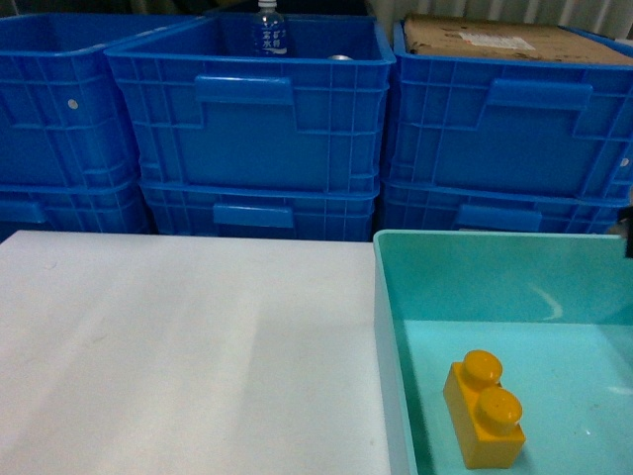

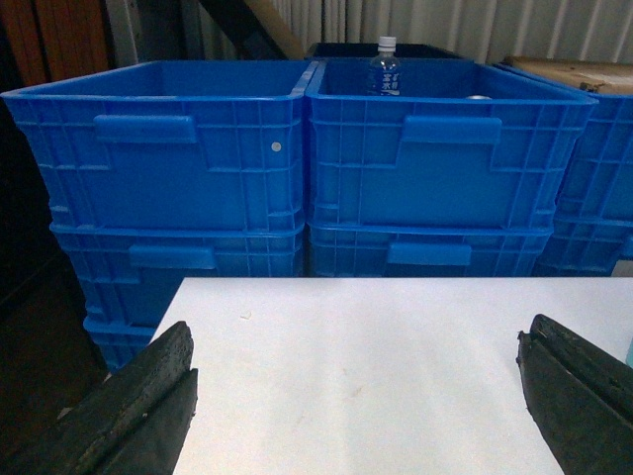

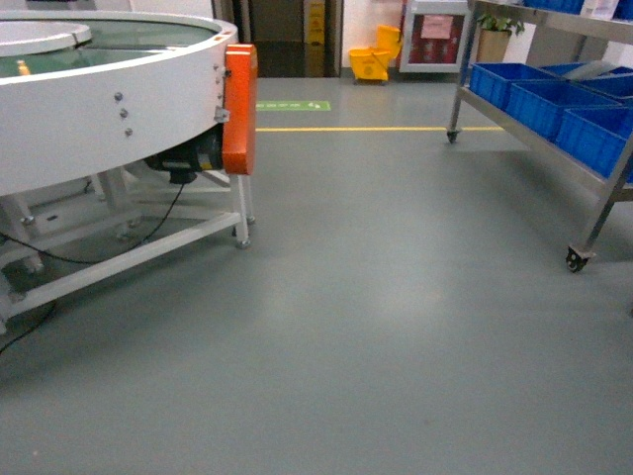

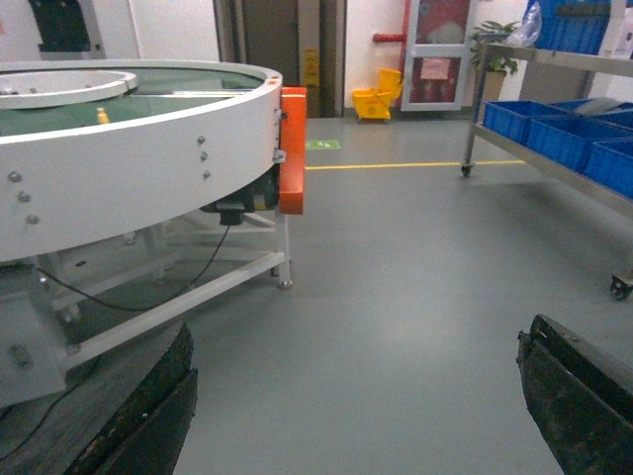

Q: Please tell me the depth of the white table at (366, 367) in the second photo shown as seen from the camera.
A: 14.9 inches
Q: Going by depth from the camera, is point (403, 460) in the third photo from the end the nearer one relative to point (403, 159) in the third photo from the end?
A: yep
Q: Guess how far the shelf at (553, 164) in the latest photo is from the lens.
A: 80.0 inches
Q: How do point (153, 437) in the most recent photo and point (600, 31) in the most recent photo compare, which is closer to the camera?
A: point (153, 437) in the most recent photo
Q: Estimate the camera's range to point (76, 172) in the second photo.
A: 17.6 inches
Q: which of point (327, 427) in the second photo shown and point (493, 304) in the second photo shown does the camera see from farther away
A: point (493, 304) in the second photo shown
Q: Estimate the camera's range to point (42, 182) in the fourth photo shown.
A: 31.3 inches
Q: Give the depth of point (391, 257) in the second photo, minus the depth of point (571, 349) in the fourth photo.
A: 16.4 inches
